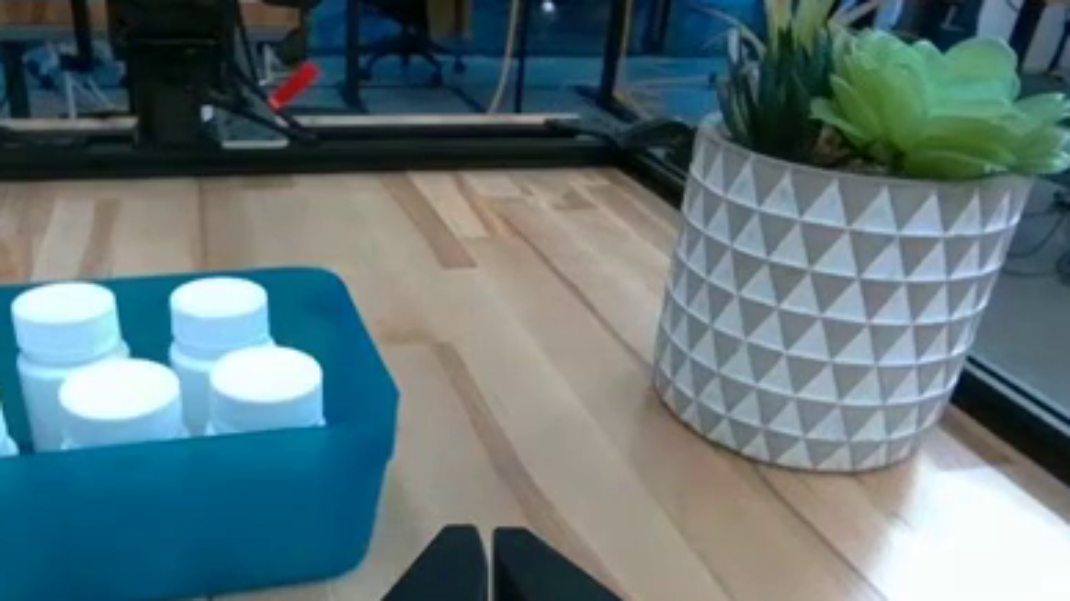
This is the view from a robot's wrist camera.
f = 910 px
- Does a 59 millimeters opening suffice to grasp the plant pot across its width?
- No
